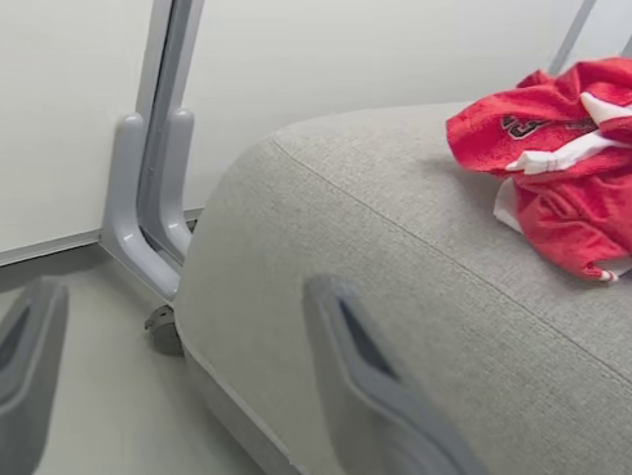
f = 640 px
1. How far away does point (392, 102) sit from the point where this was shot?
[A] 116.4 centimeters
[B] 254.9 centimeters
[A] 116.4 centimeters
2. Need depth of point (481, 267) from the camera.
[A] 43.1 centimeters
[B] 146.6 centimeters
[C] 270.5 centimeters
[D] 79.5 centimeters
[A] 43.1 centimeters
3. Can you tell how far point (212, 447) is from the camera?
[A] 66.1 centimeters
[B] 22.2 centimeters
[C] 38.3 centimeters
[A] 66.1 centimeters
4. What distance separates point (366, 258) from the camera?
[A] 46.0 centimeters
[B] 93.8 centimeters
[A] 46.0 centimeters
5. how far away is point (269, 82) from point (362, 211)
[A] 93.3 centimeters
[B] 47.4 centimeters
[B] 47.4 centimeters
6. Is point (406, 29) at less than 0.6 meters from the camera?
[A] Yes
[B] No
[B] No
